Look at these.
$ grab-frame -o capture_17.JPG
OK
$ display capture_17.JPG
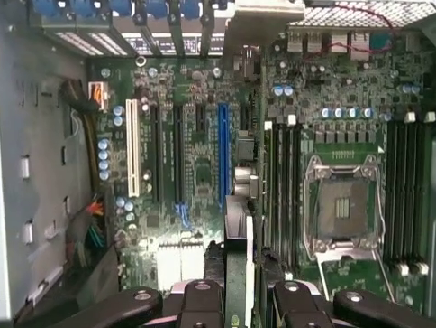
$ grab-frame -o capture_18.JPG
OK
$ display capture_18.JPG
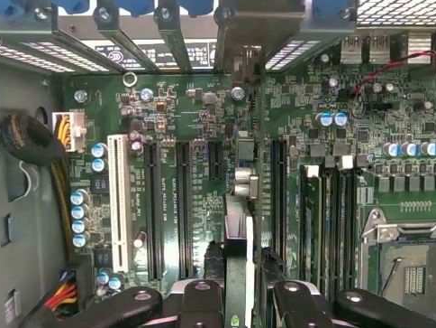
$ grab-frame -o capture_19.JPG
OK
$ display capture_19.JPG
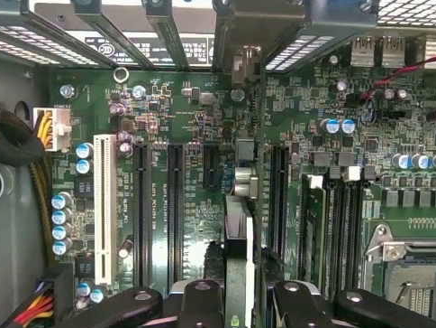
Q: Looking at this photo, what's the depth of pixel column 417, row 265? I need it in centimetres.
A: 22
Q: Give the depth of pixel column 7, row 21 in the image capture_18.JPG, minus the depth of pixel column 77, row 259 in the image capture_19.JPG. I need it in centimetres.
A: -10
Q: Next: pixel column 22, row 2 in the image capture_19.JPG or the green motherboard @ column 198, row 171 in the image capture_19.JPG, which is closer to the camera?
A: pixel column 22, row 2 in the image capture_19.JPG
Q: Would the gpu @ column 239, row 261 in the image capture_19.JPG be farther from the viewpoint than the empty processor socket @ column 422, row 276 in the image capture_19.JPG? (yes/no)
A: No
